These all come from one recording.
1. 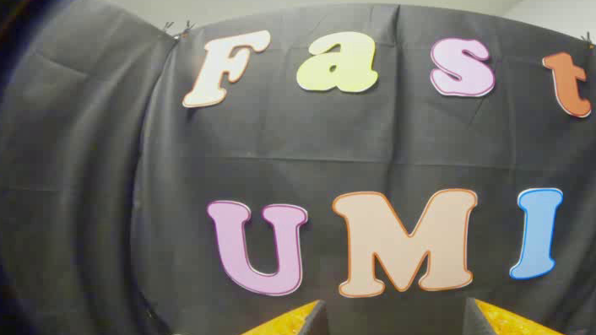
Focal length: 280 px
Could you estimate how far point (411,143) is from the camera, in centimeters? approximately 64.2 cm
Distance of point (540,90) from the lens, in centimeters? approximately 56.9 cm
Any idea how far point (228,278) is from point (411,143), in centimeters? approximately 65.2 cm
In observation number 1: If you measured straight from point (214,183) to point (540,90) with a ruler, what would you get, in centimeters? approximately 101.8 cm
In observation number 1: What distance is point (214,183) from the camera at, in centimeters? approximately 76.5 cm
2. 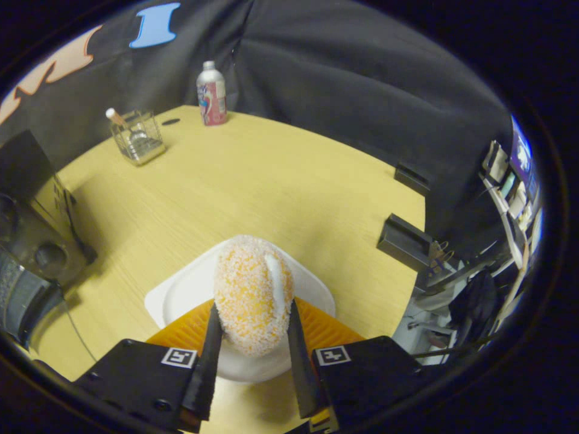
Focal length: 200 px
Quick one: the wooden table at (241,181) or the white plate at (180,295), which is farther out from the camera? the wooden table
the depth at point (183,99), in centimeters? approximately 51.5 cm
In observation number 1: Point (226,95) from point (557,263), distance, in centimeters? approximately 114.3 cm
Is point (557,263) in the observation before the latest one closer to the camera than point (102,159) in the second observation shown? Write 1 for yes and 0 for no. 0
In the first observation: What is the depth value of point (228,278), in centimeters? approximately 71.9 cm
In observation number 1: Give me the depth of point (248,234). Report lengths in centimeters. approximately 71.4 cm
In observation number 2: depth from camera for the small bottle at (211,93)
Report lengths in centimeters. approximately 32.3 cm
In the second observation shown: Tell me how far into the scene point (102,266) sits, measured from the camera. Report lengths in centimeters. approximately 13.6 cm
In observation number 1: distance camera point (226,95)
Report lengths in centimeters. approximately 80.7 cm
